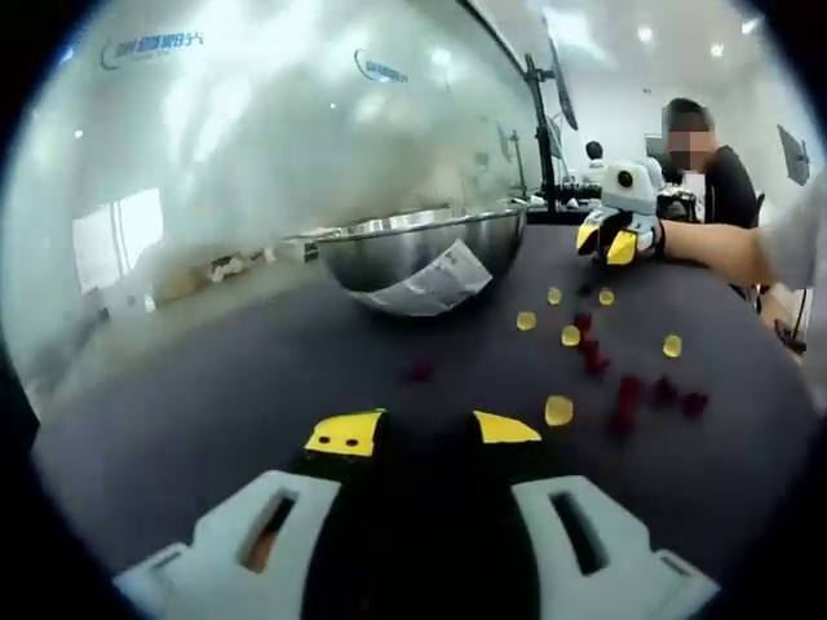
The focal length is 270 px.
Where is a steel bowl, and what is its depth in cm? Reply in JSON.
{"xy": [418, 264], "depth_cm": 17.6}
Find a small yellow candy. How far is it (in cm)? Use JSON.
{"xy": [526, 319], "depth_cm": 21.6}
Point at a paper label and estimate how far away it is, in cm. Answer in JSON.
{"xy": [455, 277], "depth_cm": 18.7}
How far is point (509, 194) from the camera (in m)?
1.93
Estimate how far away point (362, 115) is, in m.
0.60
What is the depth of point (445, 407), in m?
0.14
